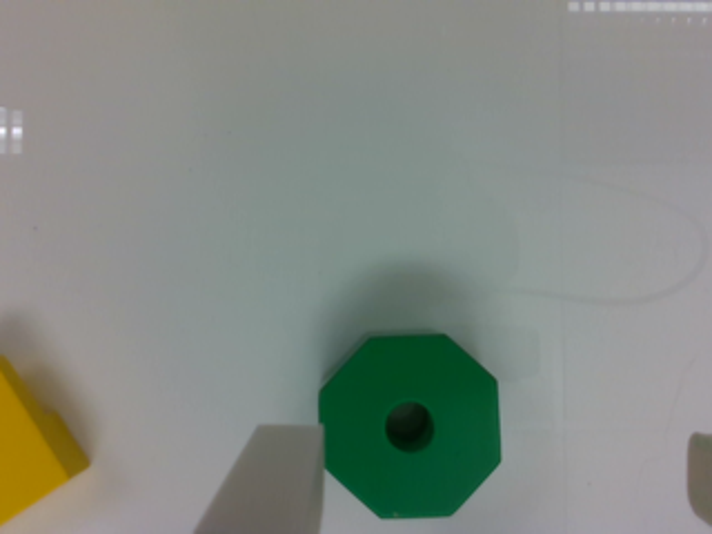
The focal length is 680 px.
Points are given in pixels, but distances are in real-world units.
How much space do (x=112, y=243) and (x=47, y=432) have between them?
70mm

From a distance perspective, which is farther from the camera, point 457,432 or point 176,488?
point 176,488

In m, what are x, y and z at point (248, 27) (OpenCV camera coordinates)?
(-0.041, -0.088, 0.255)

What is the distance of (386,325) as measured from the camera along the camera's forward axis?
253 mm

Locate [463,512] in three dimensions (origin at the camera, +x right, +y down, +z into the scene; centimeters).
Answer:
(3.9, 9.1, 25.2)

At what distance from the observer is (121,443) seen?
0.251 m

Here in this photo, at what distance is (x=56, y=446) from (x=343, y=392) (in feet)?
0.340

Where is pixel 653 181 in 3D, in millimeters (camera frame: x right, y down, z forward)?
(110, -31, 255)

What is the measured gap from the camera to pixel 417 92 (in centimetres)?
25.5

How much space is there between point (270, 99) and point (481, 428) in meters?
0.140

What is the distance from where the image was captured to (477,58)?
0.838 feet

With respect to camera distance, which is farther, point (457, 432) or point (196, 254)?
point (196, 254)

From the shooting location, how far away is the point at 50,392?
251mm

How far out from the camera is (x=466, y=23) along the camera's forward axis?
0.839ft

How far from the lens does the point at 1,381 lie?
235mm

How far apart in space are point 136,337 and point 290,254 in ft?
0.209

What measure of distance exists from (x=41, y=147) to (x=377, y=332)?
0.141 metres

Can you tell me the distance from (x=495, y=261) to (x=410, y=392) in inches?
2.48

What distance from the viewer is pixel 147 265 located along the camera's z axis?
0.252 metres

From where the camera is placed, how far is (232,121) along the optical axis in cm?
25.4

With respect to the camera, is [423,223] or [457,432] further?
[423,223]
